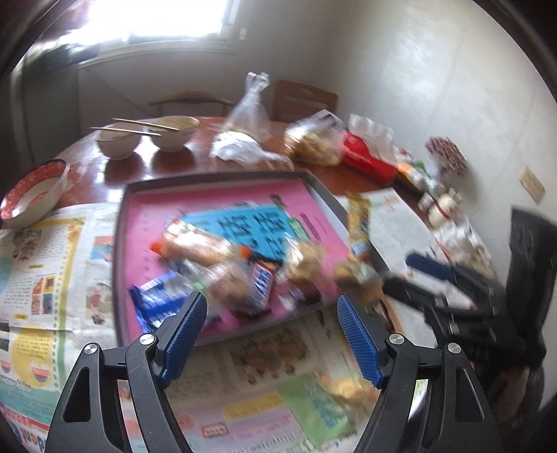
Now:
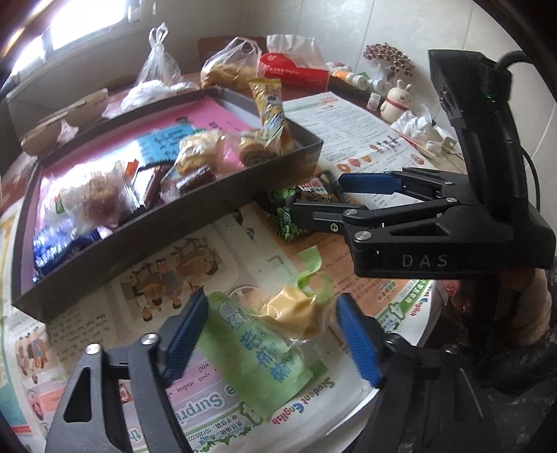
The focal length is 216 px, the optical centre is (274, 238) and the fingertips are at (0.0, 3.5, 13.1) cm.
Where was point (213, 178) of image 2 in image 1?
[320, 297]
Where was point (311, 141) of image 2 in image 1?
[381, 266]
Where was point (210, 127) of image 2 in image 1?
[302, 219]
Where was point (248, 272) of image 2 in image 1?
[323, 361]
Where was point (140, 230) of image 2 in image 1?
[267, 327]
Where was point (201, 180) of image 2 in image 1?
[313, 298]
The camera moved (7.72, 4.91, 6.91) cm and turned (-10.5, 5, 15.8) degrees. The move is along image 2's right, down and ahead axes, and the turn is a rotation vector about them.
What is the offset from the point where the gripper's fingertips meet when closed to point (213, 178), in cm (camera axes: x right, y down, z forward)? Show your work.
In image 1: (320, 297)
Lens distortion: too large to triangulate
Depth ≈ 14.0 cm
Right of the camera ≈ -4.2 cm
Down from the camera ≈ -4.1 cm
Offset = (right, down, depth) - fingertips = (-4.2, -4.1, 14.0) - (0.0, 3.5, 13.1) = (-4.2, -7.6, 0.9) cm
Would the fingertips close on that exact spot? no
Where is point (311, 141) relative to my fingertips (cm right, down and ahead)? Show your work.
In image 1: (381, 266)
Lens distortion: too large to triangulate
Depth ≈ 19.7 cm
Right of the camera ≈ 3.7 cm
Down from the camera ≈ -9.7 cm
Offset = (right, down, depth) - fingertips = (3.7, -9.7, 19.7) - (0.0, 3.5, 13.1) = (3.7, -13.2, 6.6) cm
Would the fingertips close on that exact spot? no
